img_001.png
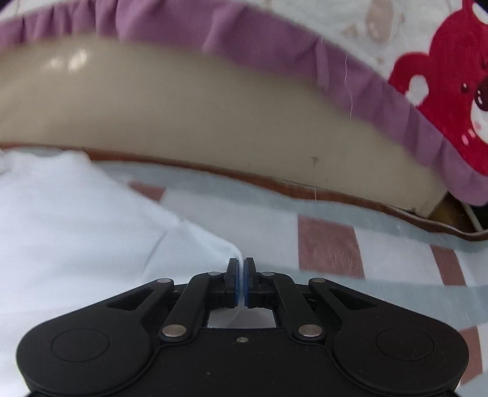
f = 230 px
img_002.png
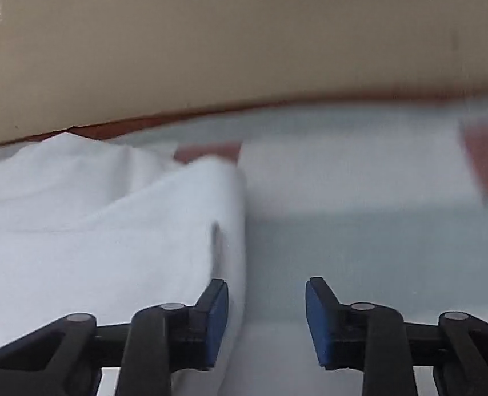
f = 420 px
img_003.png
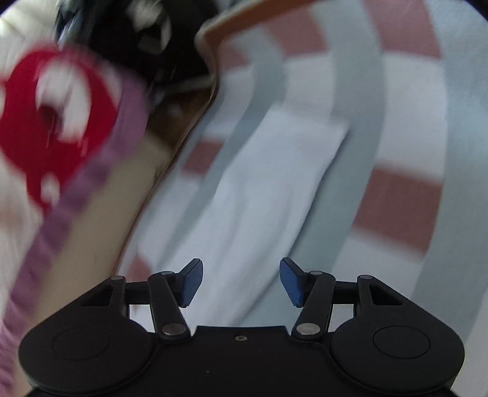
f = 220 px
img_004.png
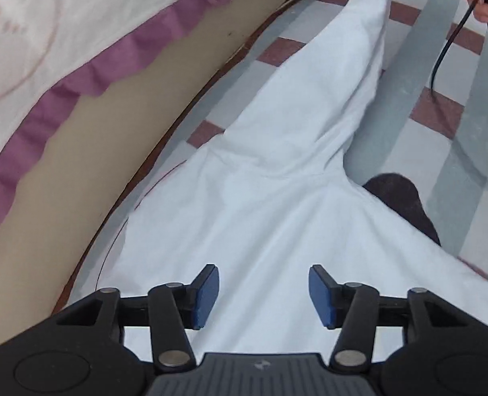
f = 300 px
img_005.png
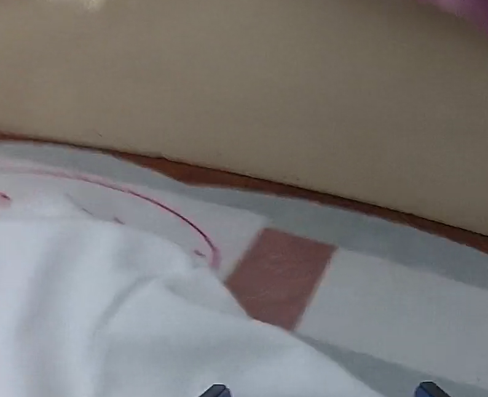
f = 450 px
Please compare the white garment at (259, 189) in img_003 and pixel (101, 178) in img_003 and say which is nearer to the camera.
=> the white garment at (259, 189) in img_003
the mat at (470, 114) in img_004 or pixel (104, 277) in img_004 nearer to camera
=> the mat at (470, 114) in img_004
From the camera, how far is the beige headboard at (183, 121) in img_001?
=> 233 mm
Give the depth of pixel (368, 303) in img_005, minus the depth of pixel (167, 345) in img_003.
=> 159 mm
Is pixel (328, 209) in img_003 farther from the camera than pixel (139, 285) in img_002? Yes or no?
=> yes
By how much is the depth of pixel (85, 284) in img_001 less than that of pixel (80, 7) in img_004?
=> 104 mm
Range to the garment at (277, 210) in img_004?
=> 346 mm
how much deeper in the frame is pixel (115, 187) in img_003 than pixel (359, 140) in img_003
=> 134 mm
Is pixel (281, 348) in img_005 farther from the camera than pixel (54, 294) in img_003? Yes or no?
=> no
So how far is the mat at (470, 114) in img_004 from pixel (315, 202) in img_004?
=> 262 mm
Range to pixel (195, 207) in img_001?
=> 249 mm
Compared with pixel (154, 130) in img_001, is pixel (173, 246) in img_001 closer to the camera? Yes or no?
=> yes
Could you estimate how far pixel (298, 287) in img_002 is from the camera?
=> 172 mm
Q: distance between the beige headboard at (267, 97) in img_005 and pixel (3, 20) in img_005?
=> 243 mm
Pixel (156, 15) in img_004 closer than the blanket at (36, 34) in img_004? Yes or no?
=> no
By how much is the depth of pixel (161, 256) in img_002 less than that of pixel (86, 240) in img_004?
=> 269 mm
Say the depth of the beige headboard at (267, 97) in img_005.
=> 272 mm
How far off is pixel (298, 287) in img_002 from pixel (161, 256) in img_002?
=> 57 mm
